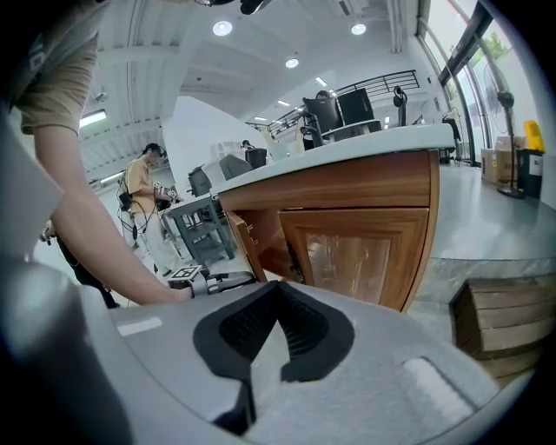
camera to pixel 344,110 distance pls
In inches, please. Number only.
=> 43.6
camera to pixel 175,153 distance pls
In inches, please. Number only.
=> 84.9
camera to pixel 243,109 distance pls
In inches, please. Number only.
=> 199.0
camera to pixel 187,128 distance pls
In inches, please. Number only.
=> 95.4
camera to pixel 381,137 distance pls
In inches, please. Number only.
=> 4.3
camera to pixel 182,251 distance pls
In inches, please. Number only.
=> 74.6
